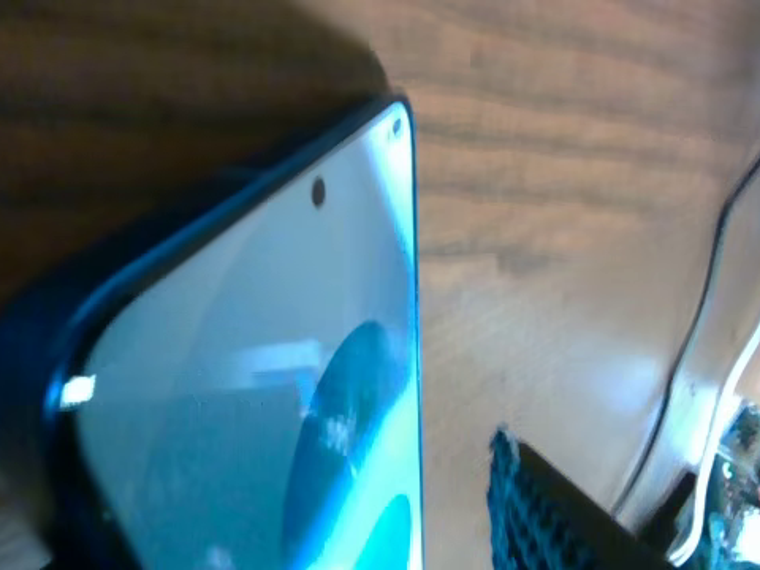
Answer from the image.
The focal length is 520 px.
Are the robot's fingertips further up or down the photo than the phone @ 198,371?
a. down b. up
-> a.
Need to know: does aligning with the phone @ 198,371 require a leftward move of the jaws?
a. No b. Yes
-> b.
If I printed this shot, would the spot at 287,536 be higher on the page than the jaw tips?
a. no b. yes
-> a.
